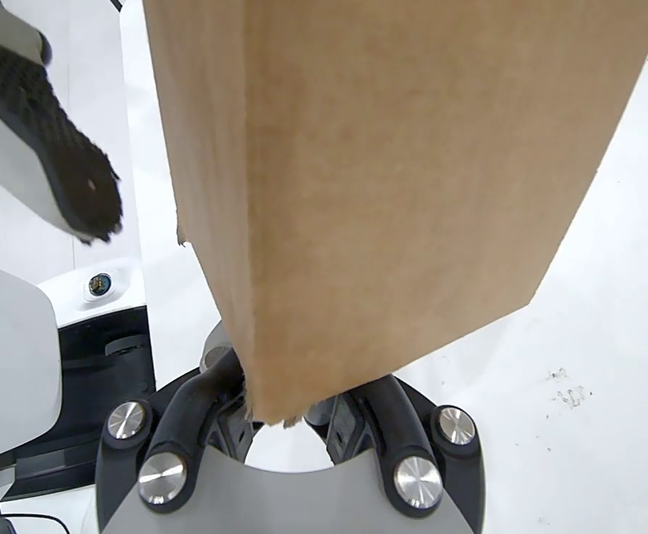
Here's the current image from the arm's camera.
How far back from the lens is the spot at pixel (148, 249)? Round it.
12 inches
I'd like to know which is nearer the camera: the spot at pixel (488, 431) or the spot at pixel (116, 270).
The spot at pixel (488, 431)
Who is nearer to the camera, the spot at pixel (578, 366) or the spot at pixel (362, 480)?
The spot at pixel (362, 480)
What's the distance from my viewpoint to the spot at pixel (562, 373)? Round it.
9 inches
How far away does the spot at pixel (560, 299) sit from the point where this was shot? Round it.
9 inches
